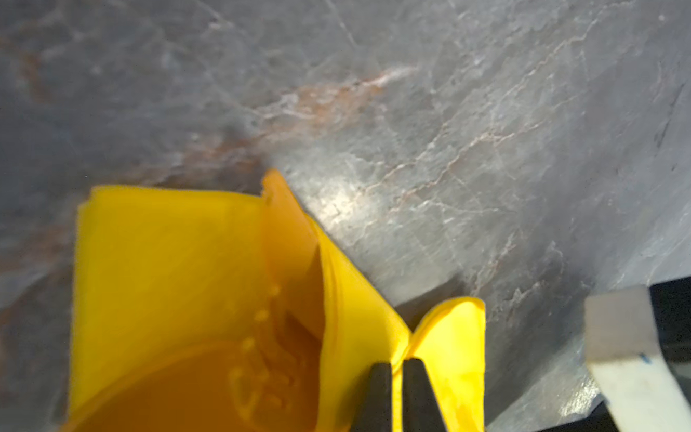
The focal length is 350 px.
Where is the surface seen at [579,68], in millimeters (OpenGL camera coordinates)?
(81, 48, -109)

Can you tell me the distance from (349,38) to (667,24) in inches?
5.56

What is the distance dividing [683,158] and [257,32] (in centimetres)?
23.9

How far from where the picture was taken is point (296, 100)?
76mm

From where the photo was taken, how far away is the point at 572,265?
0.166 meters

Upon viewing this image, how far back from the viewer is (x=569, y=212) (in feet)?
0.471

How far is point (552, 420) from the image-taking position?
0.803ft

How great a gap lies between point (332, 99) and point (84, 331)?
65 millimetres

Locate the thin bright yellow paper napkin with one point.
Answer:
[167, 265]

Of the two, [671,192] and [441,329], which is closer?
[441,329]

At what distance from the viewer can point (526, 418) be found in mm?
218

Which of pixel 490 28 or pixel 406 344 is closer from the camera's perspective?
pixel 490 28

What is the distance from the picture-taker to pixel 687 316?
0.281 feet

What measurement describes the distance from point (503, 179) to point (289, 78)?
0.263ft

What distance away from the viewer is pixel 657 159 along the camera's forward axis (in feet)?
0.530

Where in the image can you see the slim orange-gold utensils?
(264, 376)

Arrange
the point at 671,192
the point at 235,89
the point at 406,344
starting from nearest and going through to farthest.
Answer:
the point at 235,89 < the point at 406,344 < the point at 671,192

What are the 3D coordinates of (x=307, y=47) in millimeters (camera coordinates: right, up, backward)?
(-8, 33, -72)

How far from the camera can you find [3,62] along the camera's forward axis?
2.23 inches
